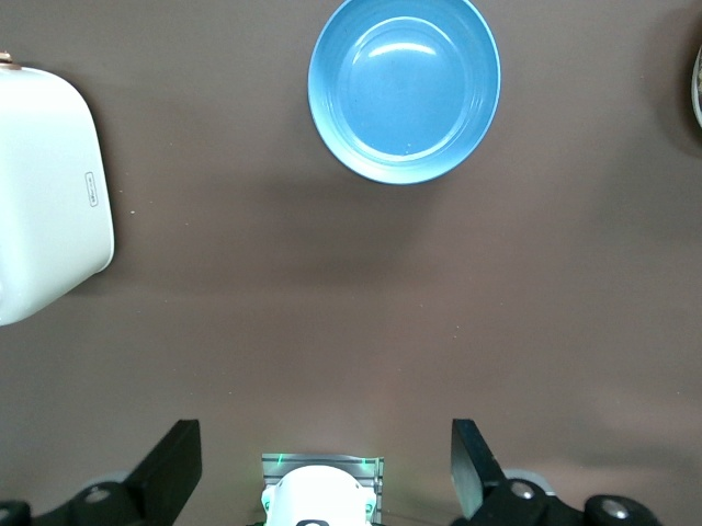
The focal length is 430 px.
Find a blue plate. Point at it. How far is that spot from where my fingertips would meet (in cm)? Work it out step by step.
Where the fingertips would meet: at (328, 428), depth: about 16.4 cm
Blue plate: at (405, 89), depth: about 45.5 cm
Forward = object depth - fingertip depth = 45.5 - 16.4 = 29.1 cm
Right of the fingertips: about 6.4 cm
Down from the fingertips: about -25.4 cm
Distance = sqrt(forward^2 + right^2 + down^2) = sqrt(29.1^2 + 6.4^2 + (-25.4)^2) = 39.2 cm
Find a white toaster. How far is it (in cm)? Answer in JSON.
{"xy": [44, 186], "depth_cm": 39.0}
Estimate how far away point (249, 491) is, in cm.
70.9
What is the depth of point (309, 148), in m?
0.486
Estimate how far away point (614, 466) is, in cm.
67.8
